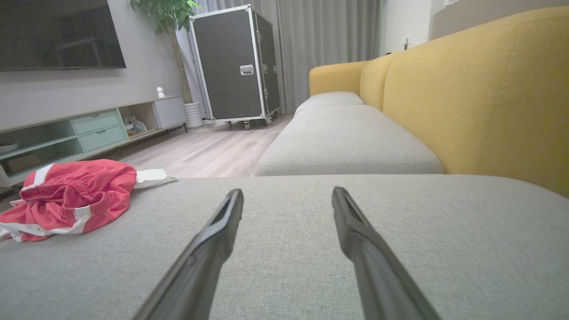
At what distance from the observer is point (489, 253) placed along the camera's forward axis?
0.23 m

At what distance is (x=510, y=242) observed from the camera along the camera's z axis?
24.3 centimetres

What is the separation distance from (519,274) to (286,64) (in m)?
3.77

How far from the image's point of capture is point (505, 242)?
24.4cm

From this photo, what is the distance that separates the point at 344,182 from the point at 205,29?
2782 millimetres

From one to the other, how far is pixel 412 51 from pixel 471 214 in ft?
3.50

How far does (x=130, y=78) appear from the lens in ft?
8.43

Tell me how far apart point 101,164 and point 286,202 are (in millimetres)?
384

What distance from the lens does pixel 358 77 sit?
8.295ft

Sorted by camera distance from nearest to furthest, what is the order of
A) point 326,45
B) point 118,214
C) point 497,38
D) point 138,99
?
1. point 118,214
2. point 497,38
3. point 138,99
4. point 326,45

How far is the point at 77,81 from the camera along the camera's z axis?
2.01 m

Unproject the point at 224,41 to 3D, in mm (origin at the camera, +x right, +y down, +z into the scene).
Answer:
(-677, -1532, 2425)

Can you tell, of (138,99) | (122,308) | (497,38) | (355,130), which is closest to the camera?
(122,308)

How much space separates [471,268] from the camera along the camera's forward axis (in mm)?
217

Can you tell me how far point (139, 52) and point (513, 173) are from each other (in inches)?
141.43

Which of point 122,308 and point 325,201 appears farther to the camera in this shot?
point 325,201

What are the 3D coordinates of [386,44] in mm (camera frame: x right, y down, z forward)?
(1266, -1671, 2693)

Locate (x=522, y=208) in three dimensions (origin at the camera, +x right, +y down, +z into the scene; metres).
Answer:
(0.347, 0.044, 0.303)

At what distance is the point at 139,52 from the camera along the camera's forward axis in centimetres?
269.0

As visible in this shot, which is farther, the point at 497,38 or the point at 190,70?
the point at 190,70

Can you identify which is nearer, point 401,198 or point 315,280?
point 315,280

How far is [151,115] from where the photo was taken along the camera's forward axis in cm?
255.0

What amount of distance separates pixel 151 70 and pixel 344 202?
3.62 meters
